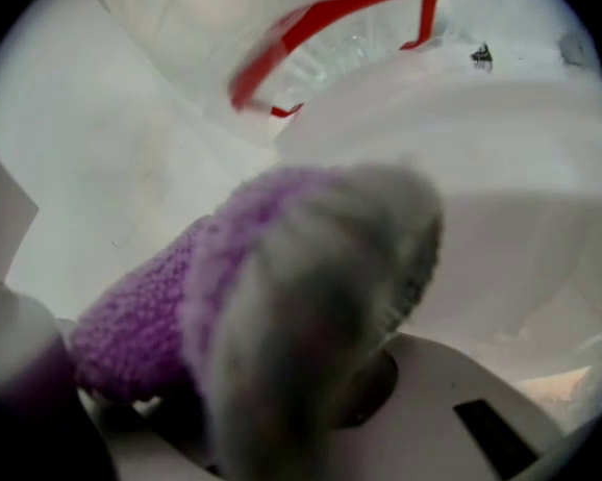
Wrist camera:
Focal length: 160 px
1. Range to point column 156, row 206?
From the lens, point column 156, row 206 is about 10.5 inches away.
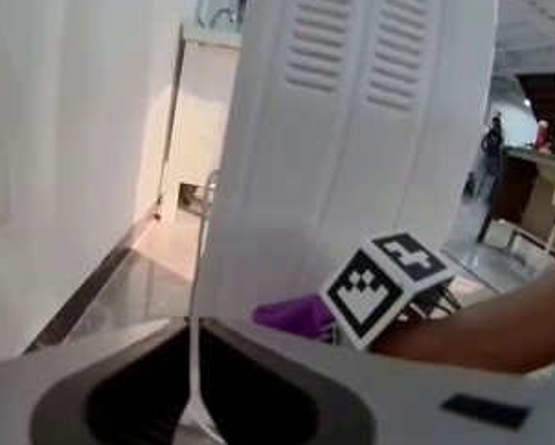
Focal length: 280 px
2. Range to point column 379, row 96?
From the lens, point column 379, row 96 is about 9.8 inches away.
